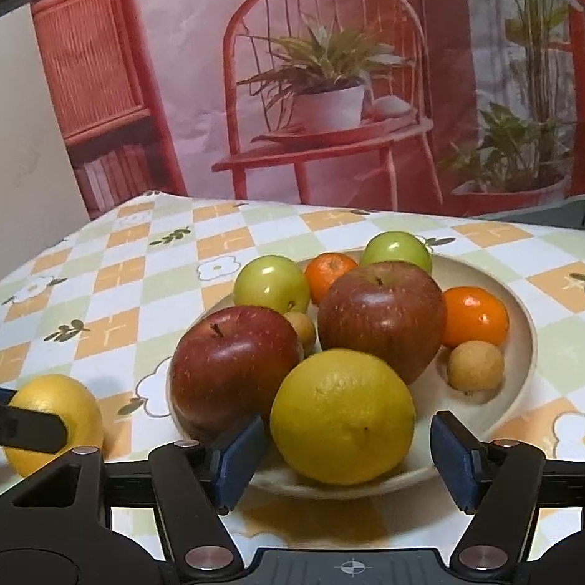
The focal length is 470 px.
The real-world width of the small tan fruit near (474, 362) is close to 2.8 centimetres.
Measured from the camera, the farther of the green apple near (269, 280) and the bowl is the green apple.
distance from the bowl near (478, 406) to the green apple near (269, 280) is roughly 13.8 centimetres
